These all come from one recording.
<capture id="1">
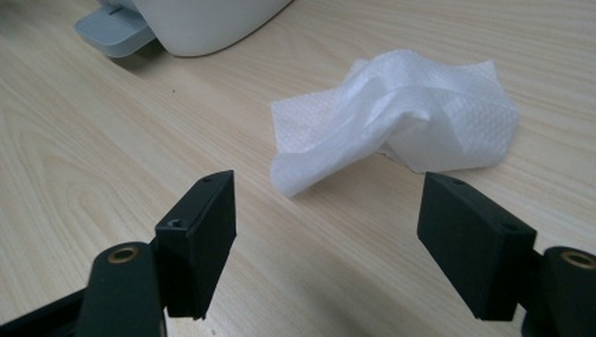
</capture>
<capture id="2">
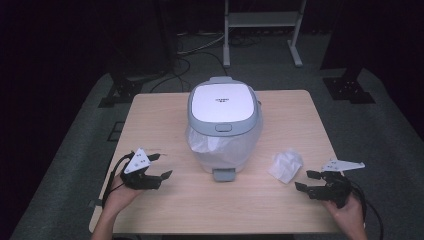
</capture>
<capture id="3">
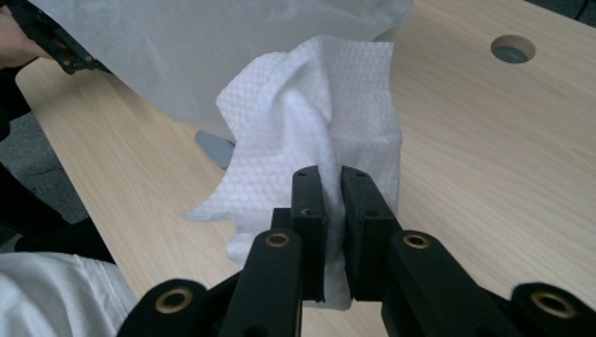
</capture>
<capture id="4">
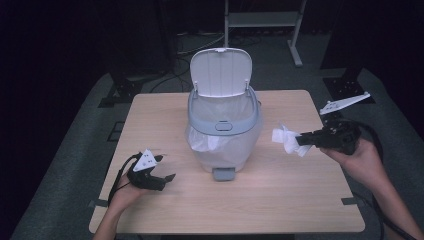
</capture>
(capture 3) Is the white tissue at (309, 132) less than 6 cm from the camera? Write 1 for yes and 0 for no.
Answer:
0
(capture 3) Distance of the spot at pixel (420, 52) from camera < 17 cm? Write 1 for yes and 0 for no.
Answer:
0
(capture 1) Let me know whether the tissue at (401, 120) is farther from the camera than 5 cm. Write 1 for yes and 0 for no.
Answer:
1
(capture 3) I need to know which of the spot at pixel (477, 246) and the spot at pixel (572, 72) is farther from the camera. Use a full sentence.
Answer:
Of the spot at pixel (477, 246) and the spot at pixel (572, 72), the more remote from the camera is the spot at pixel (572, 72).
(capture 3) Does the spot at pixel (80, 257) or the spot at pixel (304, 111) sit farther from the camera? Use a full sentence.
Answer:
Of the pair the spot at pixel (80, 257) and the spot at pixel (304, 111), the one farther out is the spot at pixel (80, 257).
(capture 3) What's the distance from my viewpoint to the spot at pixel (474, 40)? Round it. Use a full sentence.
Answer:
The spot at pixel (474, 40) appears at a camera distance of 39 cm.
